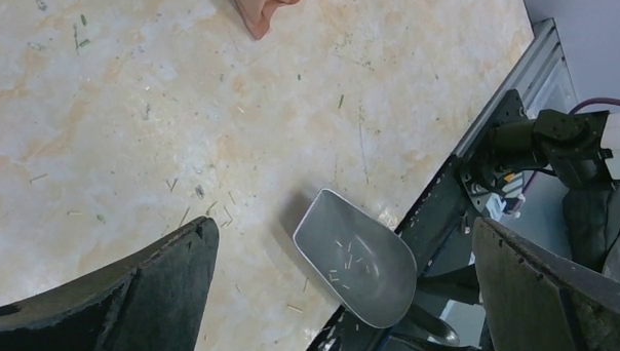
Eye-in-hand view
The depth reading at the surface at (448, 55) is 52.2cm.
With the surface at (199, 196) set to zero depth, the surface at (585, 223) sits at 36.2cm.
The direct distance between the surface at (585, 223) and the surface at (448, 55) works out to 39.0cm.
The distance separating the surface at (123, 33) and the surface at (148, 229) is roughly 12.6cm.
